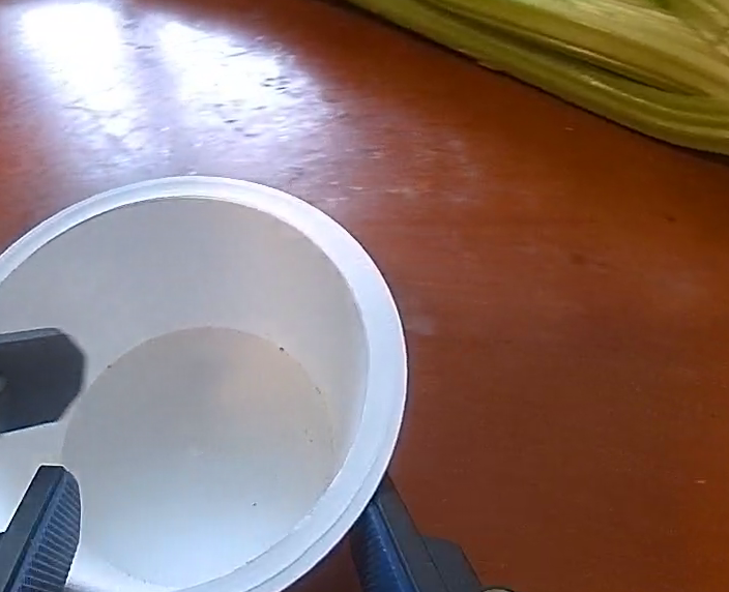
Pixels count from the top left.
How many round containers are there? There is one round container.
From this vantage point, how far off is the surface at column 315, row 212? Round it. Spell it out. Fourteen centimetres.
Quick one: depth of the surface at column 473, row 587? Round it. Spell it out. Nine centimetres.
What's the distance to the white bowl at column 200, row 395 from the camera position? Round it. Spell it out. Sixteen centimetres.
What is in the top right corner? It is a yellow-green object with a ridged or folded surface, though exactly what it is isn't clear.
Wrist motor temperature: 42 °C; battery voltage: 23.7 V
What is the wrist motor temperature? The wrist motor temperature is 42 °C.
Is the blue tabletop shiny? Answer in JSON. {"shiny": true, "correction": "The tabletop is reddish-brown, not blue."}
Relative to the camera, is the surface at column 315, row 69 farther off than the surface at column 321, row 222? Yes.
